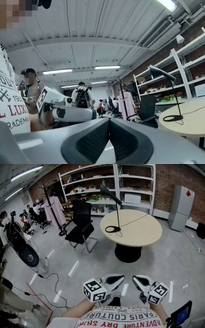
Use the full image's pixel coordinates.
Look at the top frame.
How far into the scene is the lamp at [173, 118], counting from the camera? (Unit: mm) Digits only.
495
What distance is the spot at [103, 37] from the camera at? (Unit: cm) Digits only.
206.7
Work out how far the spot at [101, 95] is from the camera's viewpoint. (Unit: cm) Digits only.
522.3
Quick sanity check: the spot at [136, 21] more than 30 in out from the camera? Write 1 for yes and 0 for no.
1
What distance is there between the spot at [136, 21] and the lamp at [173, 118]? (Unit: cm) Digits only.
223.5
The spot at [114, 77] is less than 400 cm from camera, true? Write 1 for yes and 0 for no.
0
